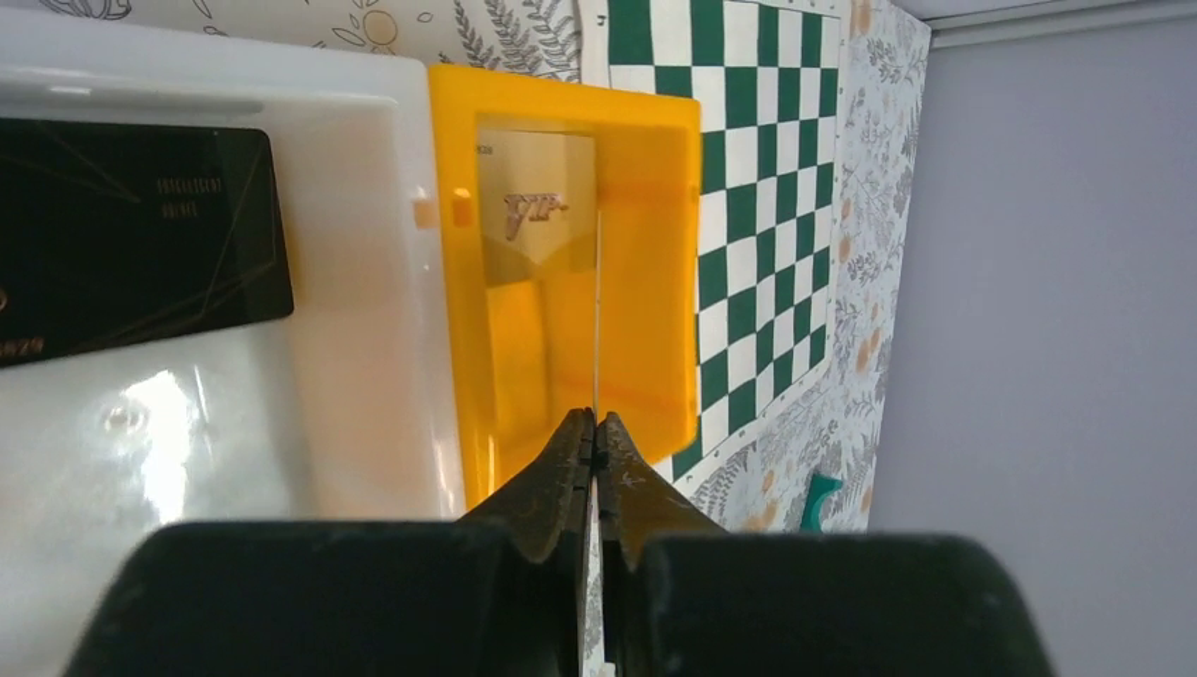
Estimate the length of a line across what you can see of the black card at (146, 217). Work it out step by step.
True size ≈ 5.3 cm
Opposite edges: (146, 124), (146, 342)
Apparent size = 342 - 124 = 218 px
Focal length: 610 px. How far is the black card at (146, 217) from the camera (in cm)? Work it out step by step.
Depth = focal length · true size / apparent size = 610 · 5.3 / 218 = 14.8 cm
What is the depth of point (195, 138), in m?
0.153
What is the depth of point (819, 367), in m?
0.584
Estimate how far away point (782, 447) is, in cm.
55.4
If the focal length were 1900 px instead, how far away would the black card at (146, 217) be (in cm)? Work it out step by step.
Depth = focal length · true size / apparent size = 1900 · 5.3 / 218 = 46.2 cm
